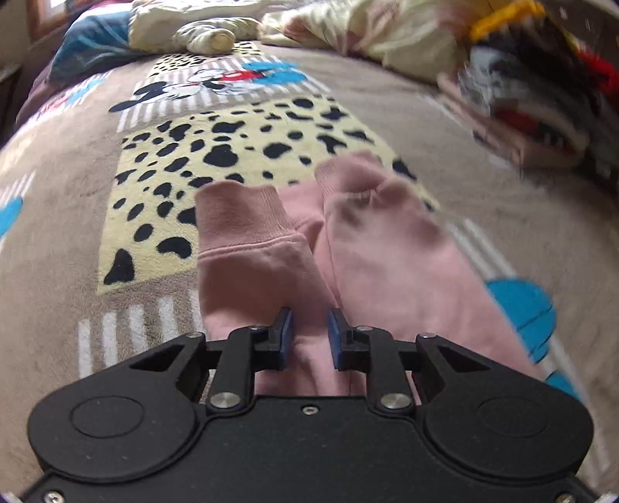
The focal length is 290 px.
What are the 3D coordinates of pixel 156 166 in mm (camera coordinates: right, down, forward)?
(-165, -89, 269)

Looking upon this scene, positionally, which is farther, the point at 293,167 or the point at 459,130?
the point at 459,130

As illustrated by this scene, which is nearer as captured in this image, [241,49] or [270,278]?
[270,278]

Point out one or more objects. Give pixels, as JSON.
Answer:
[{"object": "bed", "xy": [58, 186]}]

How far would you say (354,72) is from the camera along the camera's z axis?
1.580 feet

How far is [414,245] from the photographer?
0.187m

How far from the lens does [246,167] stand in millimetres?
261

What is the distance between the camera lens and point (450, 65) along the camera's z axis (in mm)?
399

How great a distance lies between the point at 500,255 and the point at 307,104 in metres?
0.305

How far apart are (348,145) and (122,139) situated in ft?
0.997

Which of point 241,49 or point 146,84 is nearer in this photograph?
point 146,84

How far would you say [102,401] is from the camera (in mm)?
50

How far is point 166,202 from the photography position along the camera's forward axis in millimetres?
230

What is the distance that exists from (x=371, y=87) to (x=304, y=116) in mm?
182

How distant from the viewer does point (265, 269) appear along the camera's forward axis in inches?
5.70

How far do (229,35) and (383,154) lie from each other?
614 mm

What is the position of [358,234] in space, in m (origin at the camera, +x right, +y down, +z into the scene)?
(0.031, -0.010, 0.186)

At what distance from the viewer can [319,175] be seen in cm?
21.6
